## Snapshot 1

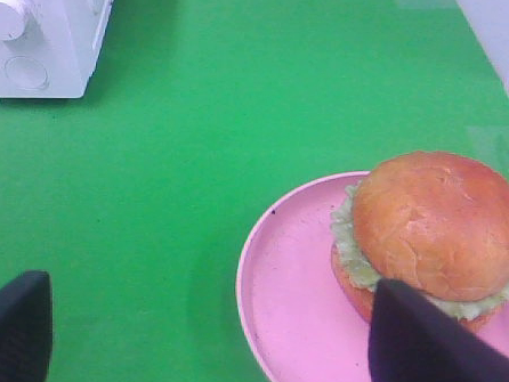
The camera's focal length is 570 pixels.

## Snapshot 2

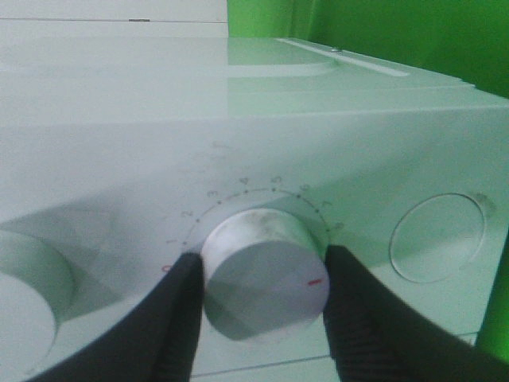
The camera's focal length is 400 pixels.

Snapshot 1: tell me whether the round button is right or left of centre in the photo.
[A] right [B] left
B
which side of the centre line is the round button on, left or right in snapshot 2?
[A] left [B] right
B
